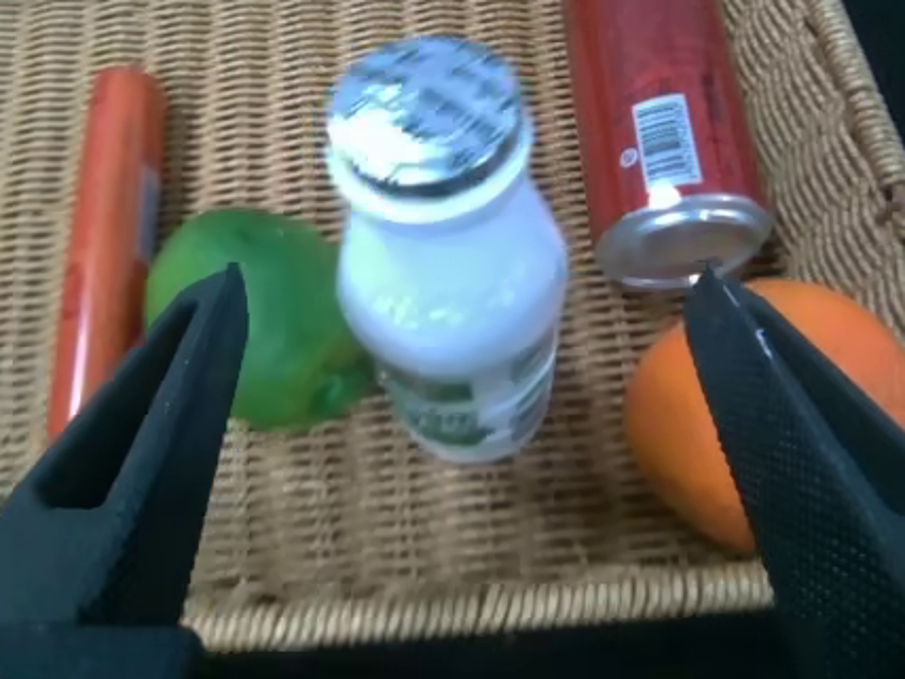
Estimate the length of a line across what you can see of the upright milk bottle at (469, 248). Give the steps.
True size ≈ 4.9 cm
Edge pixels: (338, 259), (564, 241)
Size in the image = √((564 - 338)² + (259 - 241)²) = 227 px
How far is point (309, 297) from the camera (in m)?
0.197
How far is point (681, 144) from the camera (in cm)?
21.8
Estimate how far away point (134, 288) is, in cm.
24.5
